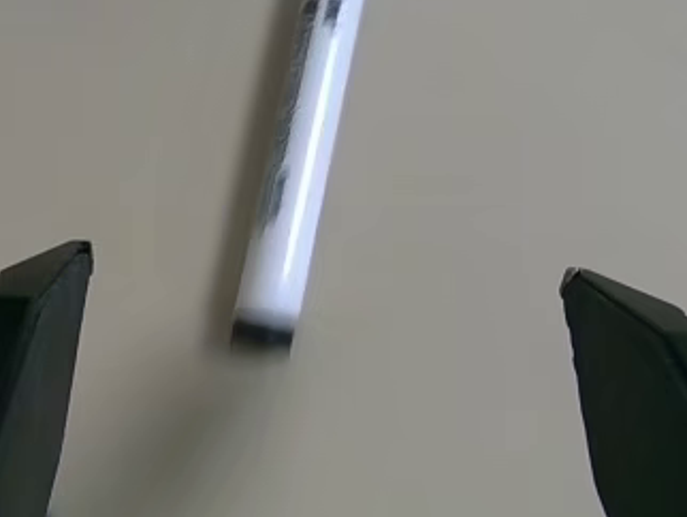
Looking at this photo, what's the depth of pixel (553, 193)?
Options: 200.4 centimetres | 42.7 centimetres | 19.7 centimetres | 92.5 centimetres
19.7 centimetres
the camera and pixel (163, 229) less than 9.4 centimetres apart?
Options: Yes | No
No
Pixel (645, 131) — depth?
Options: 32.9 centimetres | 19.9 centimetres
19.9 centimetres
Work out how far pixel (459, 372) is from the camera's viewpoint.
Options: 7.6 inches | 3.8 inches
7.6 inches
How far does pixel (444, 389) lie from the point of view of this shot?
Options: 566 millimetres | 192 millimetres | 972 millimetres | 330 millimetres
192 millimetres
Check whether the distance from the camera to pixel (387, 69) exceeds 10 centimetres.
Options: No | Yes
Yes
